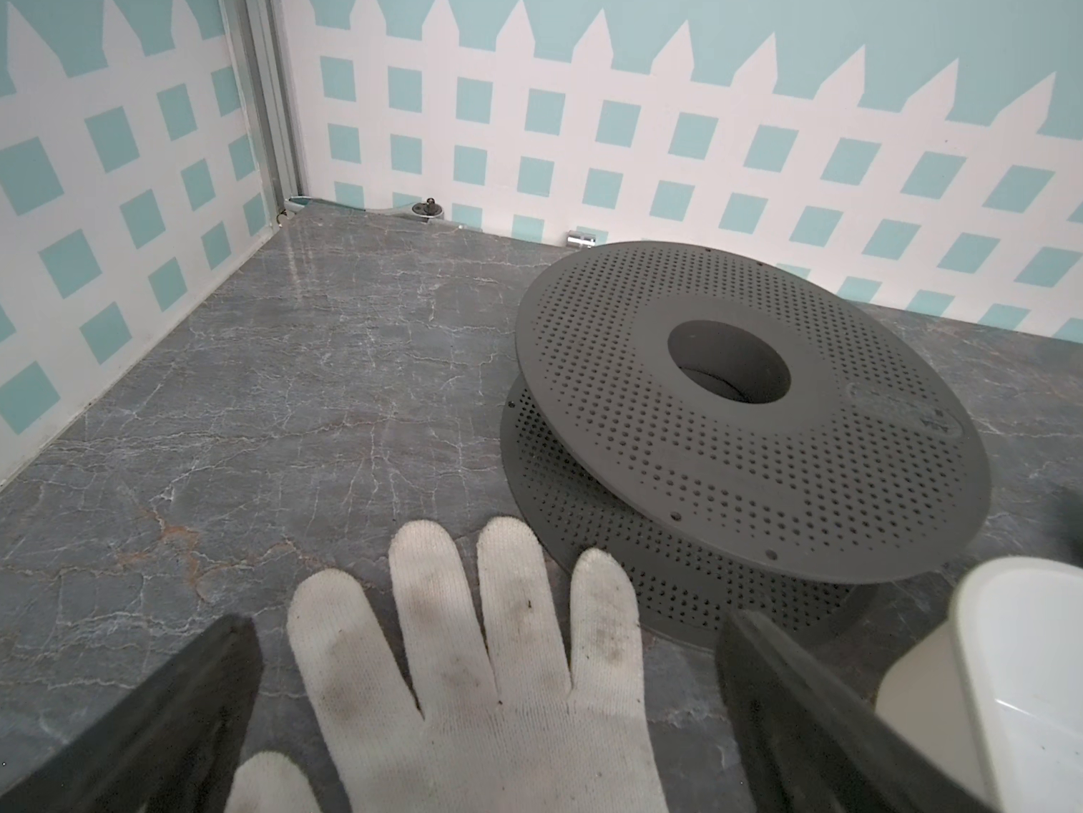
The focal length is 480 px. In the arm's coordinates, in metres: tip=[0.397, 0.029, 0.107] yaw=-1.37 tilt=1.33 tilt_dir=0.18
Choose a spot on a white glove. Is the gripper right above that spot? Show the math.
White glove: at (501, 731)
Going straight down, the gripper lands at: (460, 768)
Offset right in the picture ≈ 0.013 m
Offset up in the picture ≈ 0.011 m
Picture right, in the arm's axes = (cos(yaw), sin(yaw)) = (cos(-1.37), sin(-1.37)) = (0.199, -0.980)
Picture up, in the arm's axes = (-sin(yaw), cos(yaw)) = (0.980, 0.199)
Move = offset right × picture right + offset up × picture up = 0.013 × (0.199, -0.980) + 0.011 × (0.980, 0.199) = (0.013, -0.011) m
New position = tip + move = (0.397, 0.029) + (0.013, -0.011) = (0.410, 0.018) m
Length of the move = √(0.013² + (-0.011)²) = 0.017 m
Lined up (within 0.02 m)? 0.017 < 0.02, so yes
